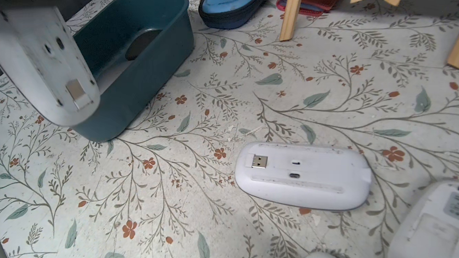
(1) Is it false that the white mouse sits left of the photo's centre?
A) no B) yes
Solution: B
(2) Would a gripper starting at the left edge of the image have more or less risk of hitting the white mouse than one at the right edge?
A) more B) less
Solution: B
